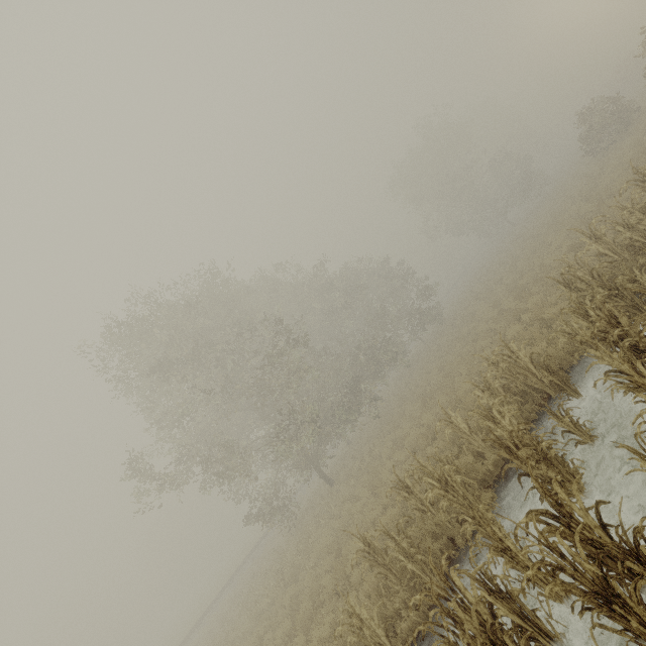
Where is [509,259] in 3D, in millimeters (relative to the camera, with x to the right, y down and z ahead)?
(15135, -5127, 26250)

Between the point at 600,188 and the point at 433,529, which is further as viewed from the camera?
the point at 600,188

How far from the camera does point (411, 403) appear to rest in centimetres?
1881

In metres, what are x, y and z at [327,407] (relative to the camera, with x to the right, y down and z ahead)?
(0.33, 6.10, 23.39)

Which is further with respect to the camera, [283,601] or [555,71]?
[555,71]

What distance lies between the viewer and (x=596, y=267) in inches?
277

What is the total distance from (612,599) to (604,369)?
5.34 m

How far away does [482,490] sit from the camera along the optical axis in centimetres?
748

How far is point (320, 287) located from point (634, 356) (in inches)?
902

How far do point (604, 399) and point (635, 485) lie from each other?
2.12 metres

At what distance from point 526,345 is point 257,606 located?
16.3 metres

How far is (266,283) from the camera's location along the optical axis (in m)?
27.2

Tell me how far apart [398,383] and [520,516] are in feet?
77.7

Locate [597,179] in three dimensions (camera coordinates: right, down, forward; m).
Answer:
(16.70, -8.77, 19.69)

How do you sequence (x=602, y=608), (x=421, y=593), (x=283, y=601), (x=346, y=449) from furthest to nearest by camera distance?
1. (x=346, y=449)
2. (x=283, y=601)
3. (x=421, y=593)
4. (x=602, y=608)

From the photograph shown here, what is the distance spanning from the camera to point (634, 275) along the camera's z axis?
6.58 meters

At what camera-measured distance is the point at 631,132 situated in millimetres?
20859

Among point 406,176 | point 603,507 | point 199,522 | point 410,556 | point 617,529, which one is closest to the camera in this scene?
point 617,529

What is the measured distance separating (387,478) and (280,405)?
1181 cm

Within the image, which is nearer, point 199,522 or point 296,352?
point 296,352
